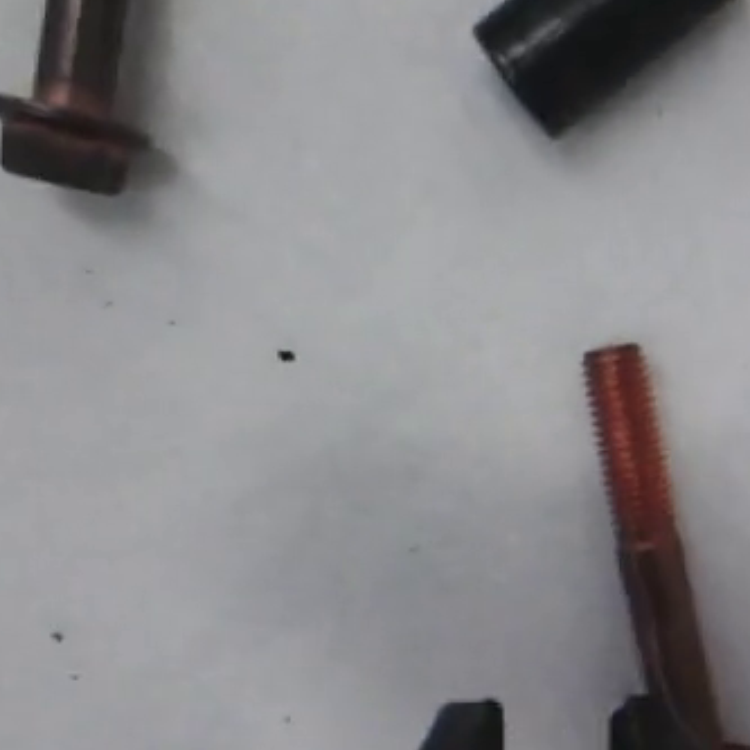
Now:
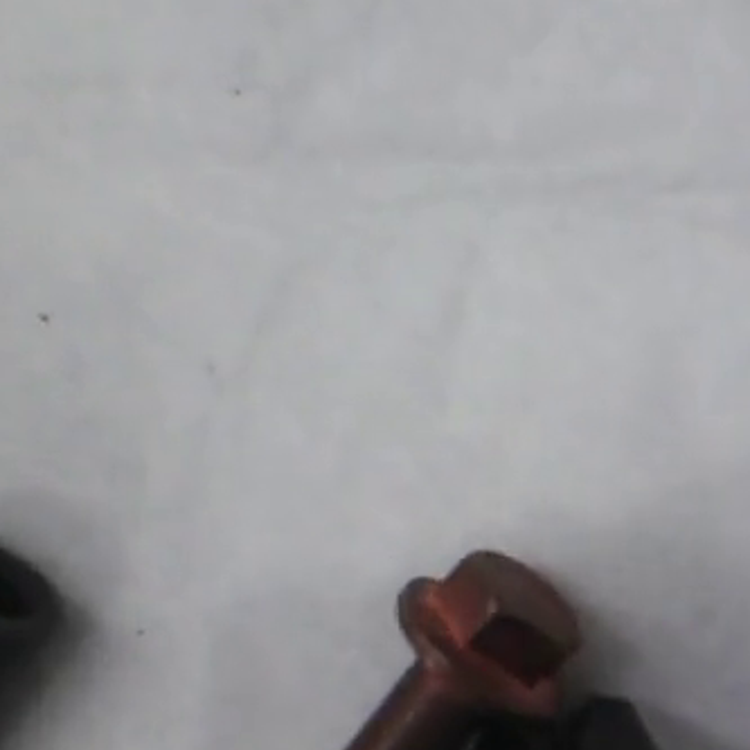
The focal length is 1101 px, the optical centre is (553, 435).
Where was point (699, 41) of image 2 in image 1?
out of view
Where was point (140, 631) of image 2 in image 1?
out of view
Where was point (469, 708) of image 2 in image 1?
on the gripper
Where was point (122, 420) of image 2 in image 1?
out of view
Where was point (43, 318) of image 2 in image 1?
out of view
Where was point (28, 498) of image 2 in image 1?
out of view
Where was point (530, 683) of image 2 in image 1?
on the gripper
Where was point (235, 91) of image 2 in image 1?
out of view
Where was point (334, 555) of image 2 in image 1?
out of view
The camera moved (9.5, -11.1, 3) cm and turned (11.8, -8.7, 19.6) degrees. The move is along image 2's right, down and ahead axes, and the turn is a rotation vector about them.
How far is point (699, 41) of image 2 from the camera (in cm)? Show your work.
Match in image 1: out of view, so can't triangulate
Depth by eye ≈ 11.6 cm
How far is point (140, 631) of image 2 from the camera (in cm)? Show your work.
Match in image 1: out of view, so can't triangulate
Depth by eye ≈ 12.6 cm
